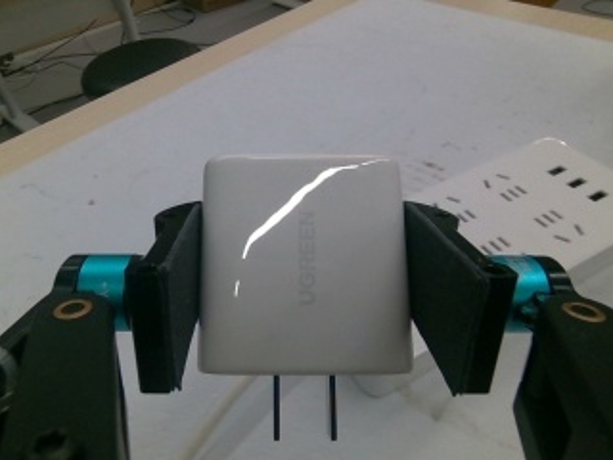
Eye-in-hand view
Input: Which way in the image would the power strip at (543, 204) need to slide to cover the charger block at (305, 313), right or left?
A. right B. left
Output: B
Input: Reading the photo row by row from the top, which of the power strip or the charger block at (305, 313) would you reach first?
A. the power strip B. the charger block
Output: A
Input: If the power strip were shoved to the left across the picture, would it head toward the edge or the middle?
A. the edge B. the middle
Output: B
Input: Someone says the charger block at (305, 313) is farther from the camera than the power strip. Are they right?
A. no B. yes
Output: A
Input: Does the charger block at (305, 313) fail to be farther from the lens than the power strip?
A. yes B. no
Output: A
